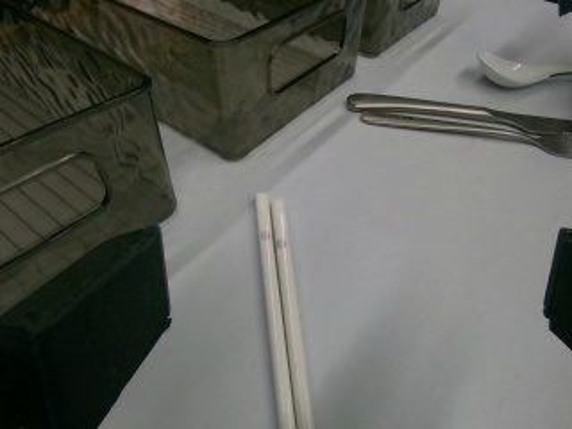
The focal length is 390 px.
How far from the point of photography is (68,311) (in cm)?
6.1

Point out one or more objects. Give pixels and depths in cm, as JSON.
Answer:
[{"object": "knife", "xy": [469, 111], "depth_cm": 28.3}, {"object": "spoon", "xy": [522, 74], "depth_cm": 31.0}, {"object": "fork", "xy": [522, 134], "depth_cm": 27.1}, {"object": "chopsticks", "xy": [279, 304], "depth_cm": 18.7}]

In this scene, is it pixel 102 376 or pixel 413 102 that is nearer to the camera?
pixel 102 376

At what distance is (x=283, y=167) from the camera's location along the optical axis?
25.0 cm

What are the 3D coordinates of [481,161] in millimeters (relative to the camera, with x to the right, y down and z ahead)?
(135, -37, 256)

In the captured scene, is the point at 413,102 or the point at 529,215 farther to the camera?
the point at 413,102

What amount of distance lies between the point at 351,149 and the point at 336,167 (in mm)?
21

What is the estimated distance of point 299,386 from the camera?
0.163 m

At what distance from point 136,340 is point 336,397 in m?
0.109

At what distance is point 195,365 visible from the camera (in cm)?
17.0

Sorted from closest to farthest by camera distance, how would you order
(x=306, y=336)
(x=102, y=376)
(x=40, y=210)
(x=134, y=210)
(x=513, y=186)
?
(x=102, y=376) < (x=306, y=336) < (x=134, y=210) < (x=40, y=210) < (x=513, y=186)

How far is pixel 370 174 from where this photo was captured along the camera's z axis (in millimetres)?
246

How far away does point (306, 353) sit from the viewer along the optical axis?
0.567 feet

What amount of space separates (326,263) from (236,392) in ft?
0.247

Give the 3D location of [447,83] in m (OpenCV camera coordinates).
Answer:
(0.139, -0.113, 0.320)

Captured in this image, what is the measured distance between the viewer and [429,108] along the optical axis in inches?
11.25

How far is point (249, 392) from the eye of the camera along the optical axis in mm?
162

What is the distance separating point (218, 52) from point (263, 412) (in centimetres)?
16.6
